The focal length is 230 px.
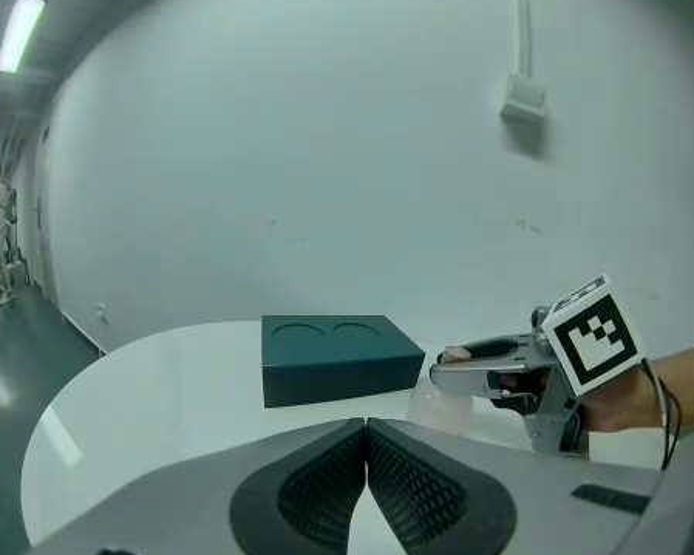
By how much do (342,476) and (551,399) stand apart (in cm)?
19.0

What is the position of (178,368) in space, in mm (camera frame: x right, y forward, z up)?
(-272, 313, -139)

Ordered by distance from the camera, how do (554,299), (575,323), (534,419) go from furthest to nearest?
(554,299), (534,419), (575,323)

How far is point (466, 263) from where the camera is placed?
470mm

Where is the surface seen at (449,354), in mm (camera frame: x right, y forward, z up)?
(110, 228, -82)

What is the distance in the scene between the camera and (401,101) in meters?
0.446

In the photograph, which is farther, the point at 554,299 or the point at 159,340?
the point at 554,299

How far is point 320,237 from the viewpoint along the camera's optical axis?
21.92 inches

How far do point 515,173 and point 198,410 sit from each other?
689mm

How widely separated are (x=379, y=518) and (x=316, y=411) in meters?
0.158

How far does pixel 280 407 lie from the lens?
0.285 metres

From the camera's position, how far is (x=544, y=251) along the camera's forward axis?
1.351 feet

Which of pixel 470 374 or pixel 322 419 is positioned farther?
pixel 322 419

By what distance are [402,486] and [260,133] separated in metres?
0.715

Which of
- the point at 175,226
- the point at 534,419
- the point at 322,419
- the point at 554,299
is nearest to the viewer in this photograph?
the point at 534,419

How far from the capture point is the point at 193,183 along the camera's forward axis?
650mm

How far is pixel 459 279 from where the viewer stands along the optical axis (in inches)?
18.87

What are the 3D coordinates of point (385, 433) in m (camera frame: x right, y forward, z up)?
(0.016, 0.085, -0.066)

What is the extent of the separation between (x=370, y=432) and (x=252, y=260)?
2.004 feet

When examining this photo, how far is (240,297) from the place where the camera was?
0.663m

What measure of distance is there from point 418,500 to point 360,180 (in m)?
0.536

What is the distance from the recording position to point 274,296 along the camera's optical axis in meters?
0.625
